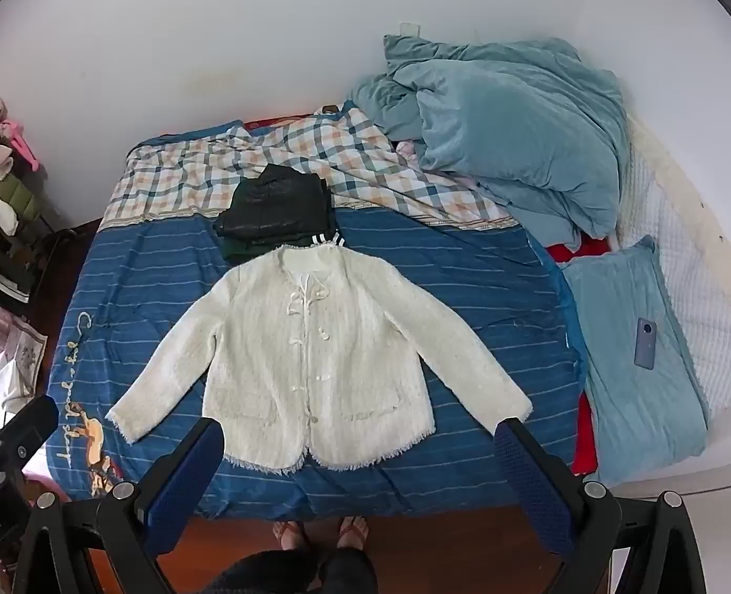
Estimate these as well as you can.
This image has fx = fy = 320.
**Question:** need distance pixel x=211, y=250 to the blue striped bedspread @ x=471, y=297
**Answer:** 76.2 cm

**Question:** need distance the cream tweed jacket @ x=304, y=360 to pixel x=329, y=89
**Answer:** 109.4 cm

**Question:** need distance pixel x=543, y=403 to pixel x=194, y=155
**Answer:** 148.2 cm

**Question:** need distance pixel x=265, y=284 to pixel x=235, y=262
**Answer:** 14.0 cm

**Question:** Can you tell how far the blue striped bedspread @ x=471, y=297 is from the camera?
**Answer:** 82.4 cm

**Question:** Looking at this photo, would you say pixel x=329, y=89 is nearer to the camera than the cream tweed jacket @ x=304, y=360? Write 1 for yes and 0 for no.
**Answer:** 0

